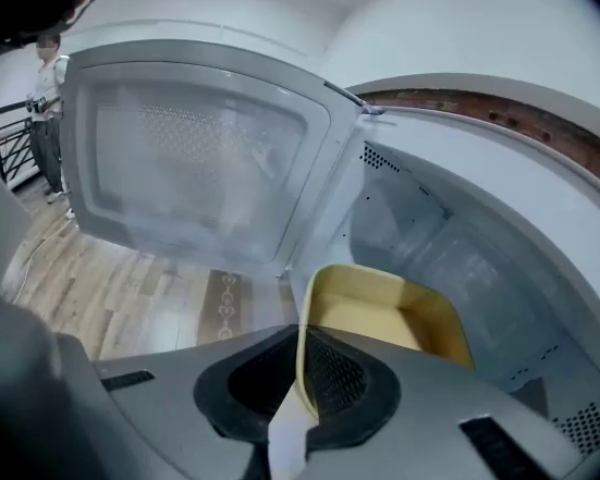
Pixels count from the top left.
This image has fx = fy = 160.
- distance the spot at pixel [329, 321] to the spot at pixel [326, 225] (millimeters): 114
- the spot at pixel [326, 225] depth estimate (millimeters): 205
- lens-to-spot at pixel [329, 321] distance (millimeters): 142
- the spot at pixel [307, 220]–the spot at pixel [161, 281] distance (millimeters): 1076
